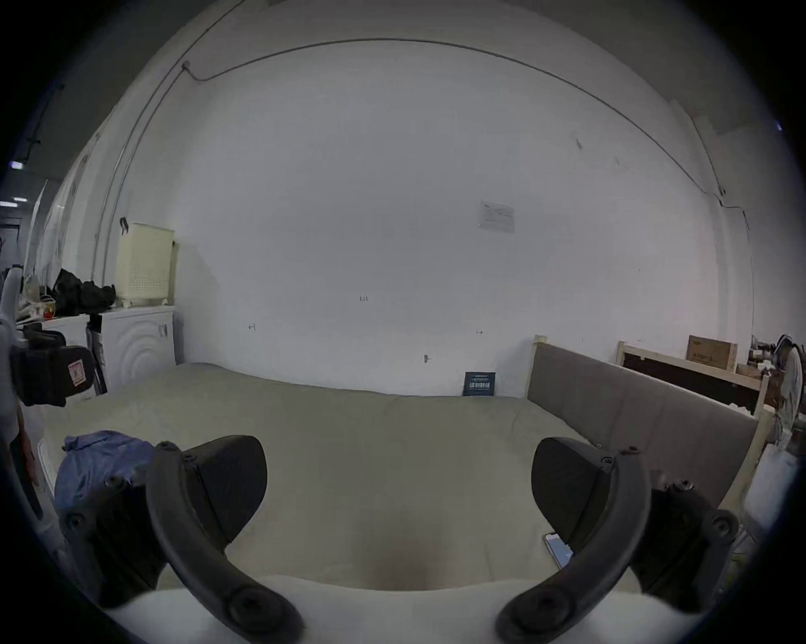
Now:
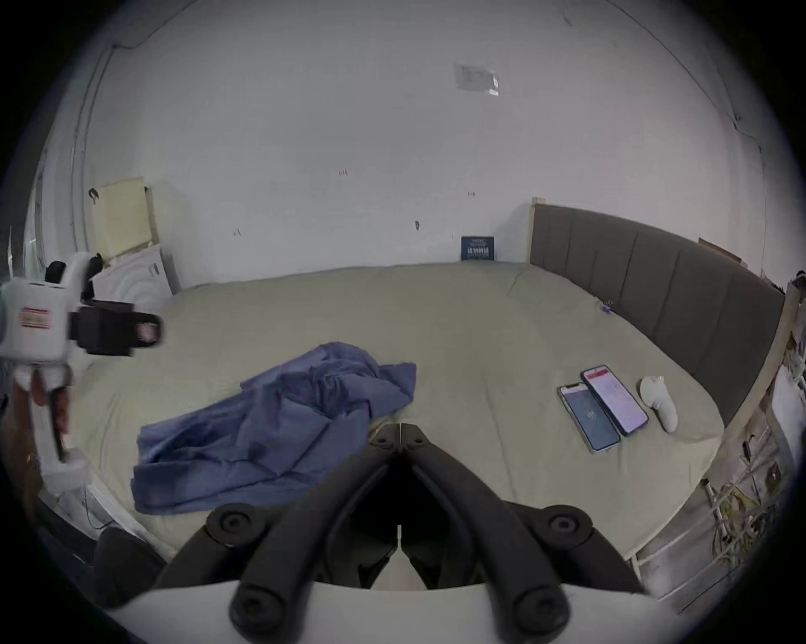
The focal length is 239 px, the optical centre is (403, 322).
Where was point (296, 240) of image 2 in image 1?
[309, 352]
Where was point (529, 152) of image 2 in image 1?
[536, 290]
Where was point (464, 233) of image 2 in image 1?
[469, 368]
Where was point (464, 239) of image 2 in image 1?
[467, 374]
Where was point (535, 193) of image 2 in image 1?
[537, 332]
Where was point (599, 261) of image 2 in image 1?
[592, 407]
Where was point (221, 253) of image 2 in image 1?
[233, 340]
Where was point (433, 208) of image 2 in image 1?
[443, 344]
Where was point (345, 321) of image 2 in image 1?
[356, 462]
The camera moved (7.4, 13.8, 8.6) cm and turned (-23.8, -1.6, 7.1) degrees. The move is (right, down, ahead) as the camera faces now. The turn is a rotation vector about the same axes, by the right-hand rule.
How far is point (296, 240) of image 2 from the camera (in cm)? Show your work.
Match in image 1: (309, 352)
Lens distortion: too large to triangulate
Depth ~ 110.0 cm
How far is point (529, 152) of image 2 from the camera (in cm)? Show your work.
Match in image 1: (536, 290)
Lens distortion: too large to triangulate
Depth ~ 91.3 cm
